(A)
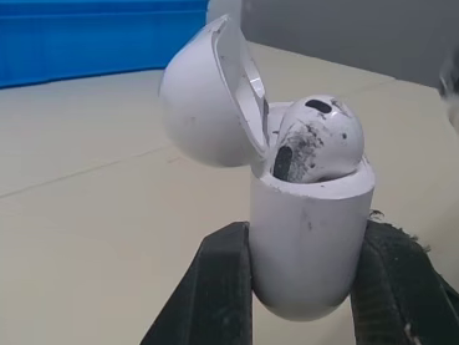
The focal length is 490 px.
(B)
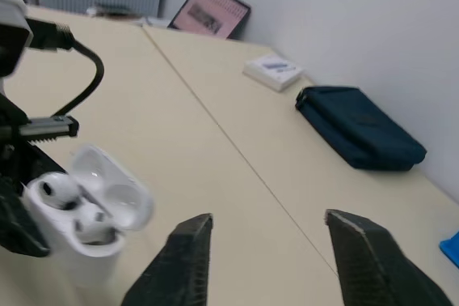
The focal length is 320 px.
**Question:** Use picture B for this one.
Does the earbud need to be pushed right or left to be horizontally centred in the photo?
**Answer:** Right.

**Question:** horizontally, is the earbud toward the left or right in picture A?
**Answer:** Right.

